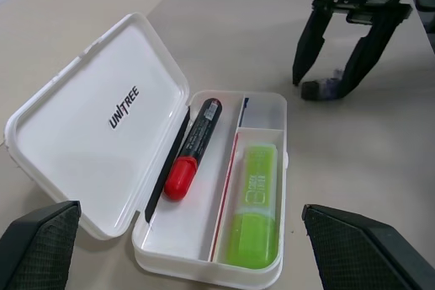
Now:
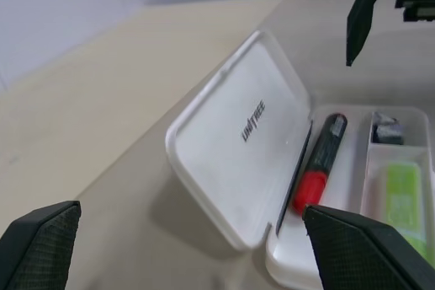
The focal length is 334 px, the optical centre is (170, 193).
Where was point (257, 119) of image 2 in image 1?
[128, 105]
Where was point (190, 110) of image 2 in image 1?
[39, 97]
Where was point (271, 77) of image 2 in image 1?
[145, 62]
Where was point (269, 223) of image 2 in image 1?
[137, 212]
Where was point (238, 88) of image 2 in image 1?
[105, 74]
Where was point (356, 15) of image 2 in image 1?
moved
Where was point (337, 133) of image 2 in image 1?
[211, 118]
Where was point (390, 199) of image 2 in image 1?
[249, 180]
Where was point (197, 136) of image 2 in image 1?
[50, 126]
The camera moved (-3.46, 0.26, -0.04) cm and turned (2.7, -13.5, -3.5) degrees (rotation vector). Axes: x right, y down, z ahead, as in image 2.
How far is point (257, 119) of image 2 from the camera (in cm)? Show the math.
Same point in image 1: (128, 105)
Lens distortion: small
Without the rotation = (128, 105) rotated by (-2.7, 13.5, 3.5) degrees = (212, 122)
Disparity in x = 212 - 257 = -45 px
Pixels from centre = 212 - 170 = 42 px
Depth = (focal length * move right - pixels from centre * move ahead) / disparity = (334 * (-3.46) - 42 * (-0.04)) / (-45) = (-1155.64 - (-1.68)) / (-45) = -1153.96 / (-45) = 25.6 cm
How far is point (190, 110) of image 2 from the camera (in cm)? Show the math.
Same point in image 1: (39, 97)
Lens distortion: small
Without the rotation = (39, 97) rotated by (-2.7, 13.5, 3.5) degrees = (130, 114)
Disparity in x = 130 - 190 = -60 px
Pixels from centre = 130 - 170 = -40 px
Depth = (focal length * move right - pixels from centre * move ahead) / disparity = (334 * (-3.46) - (-40) * (-0.04)) / (-60) = (-1155.64 - 1.6) / (-60) = -1157.24 / (-60) = 19.3 cm
